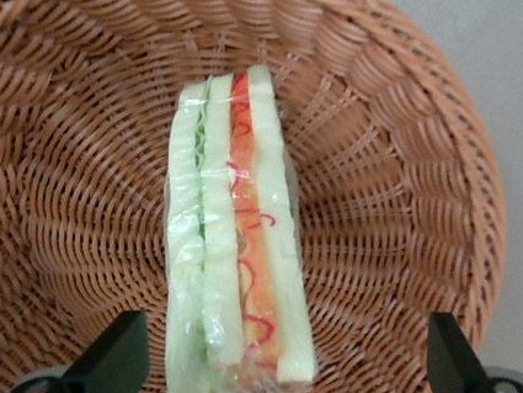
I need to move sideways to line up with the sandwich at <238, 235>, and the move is 2.1 centimetres left.
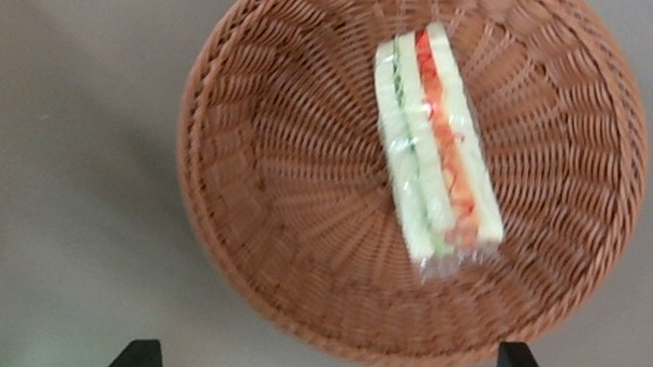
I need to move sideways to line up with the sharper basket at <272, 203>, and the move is 6.4 centimetres left.
